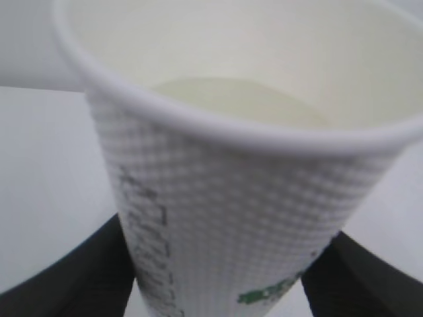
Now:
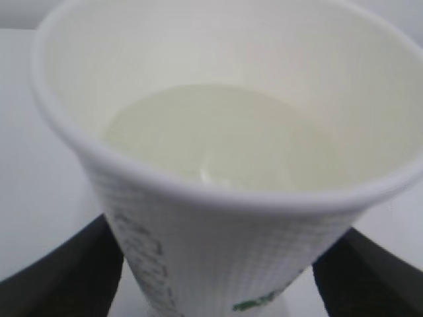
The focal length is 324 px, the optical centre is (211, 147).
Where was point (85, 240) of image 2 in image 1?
on the gripper
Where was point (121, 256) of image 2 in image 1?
on the gripper
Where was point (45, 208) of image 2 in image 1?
hidden
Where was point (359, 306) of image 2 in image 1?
on the gripper
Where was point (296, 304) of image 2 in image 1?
out of view
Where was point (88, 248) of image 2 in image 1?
on the gripper
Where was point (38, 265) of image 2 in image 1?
on the gripper
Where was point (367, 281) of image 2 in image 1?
on the gripper
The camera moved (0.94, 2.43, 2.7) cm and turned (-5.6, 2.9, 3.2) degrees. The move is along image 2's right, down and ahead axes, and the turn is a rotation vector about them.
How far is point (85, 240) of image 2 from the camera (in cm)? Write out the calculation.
Same point in image 1: it moves with the camera, so can't triangulate
Depth by eye ≈ 9.4 cm
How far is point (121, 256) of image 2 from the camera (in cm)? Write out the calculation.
Same point in image 1: it moves with the camera, so can't triangulate
Depth by eye ≈ 11.4 cm
